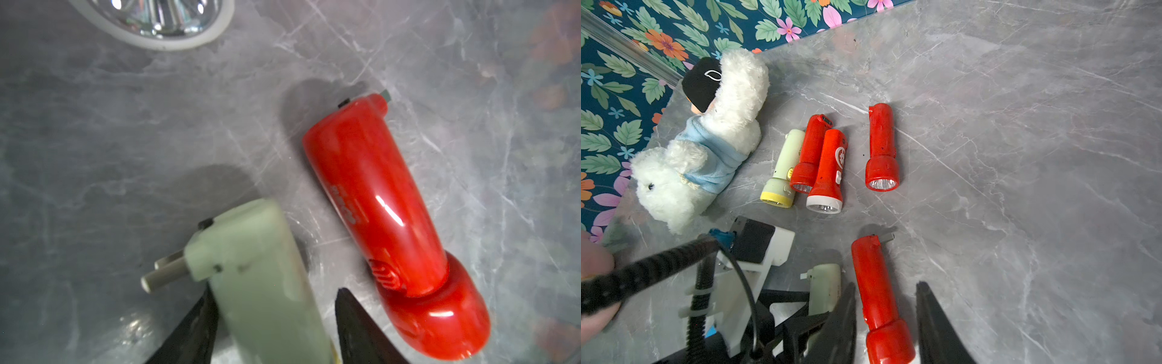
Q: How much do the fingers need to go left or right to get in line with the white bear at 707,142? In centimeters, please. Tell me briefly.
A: 27.9 centimetres left, roughly.
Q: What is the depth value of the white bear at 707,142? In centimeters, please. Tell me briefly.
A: 32.2 centimetres.
